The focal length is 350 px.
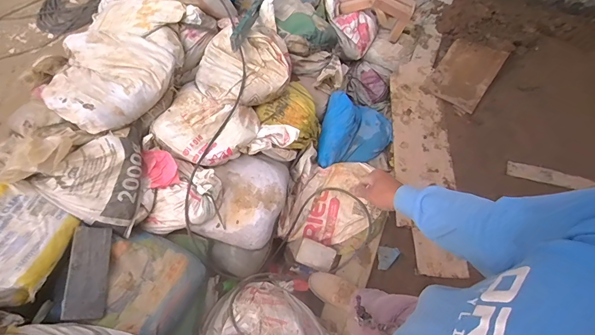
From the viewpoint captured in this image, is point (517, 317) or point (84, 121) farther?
point (84, 121)

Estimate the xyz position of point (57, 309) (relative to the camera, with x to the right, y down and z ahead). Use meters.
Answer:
(-0.712, 0.423, 1.042)

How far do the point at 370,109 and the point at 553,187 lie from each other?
3.233 ft

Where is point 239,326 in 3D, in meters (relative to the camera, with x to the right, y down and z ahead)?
(-0.199, 0.548, 1.198)

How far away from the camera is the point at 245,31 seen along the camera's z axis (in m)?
1.525

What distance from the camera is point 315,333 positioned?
127.8 cm

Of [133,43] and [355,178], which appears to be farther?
[355,178]

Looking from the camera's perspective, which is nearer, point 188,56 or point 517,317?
point 517,317

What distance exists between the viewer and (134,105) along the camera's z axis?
1262 mm

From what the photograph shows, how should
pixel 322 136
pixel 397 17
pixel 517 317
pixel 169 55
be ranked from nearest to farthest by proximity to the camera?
pixel 517 317
pixel 169 55
pixel 322 136
pixel 397 17

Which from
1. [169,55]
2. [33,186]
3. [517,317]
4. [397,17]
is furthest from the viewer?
[397,17]

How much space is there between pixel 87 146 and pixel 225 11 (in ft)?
2.677

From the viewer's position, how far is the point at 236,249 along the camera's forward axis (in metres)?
1.381

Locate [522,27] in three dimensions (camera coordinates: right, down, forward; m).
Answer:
(1.469, -0.911, 2.259)

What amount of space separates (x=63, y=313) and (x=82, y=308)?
0.048 m

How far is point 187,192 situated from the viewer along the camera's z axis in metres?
1.304

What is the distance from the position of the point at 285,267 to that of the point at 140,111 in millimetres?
921

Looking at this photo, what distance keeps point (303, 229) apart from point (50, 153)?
985 millimetres

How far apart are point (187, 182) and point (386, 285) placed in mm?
916

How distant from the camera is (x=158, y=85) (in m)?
1.308

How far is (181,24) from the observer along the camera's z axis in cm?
151.0

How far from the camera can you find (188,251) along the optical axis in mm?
1272

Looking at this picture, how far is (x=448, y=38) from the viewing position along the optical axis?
90.95 inches
